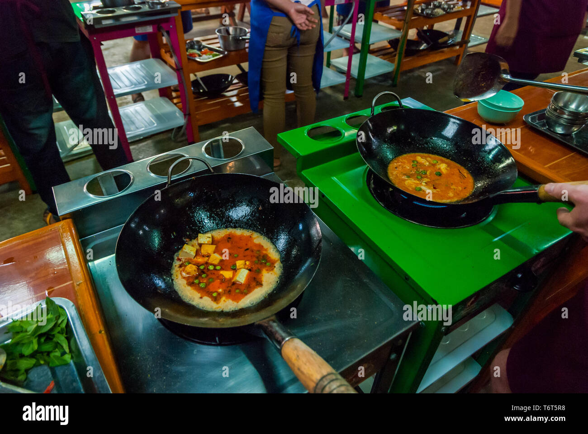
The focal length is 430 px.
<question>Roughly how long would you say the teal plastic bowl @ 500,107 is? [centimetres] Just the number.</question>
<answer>12.2</answer>
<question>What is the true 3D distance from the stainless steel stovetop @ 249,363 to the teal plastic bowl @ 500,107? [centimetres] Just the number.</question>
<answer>89.7</answer>
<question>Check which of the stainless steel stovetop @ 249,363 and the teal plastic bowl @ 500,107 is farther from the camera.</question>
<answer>teal plastic bowl</answer>
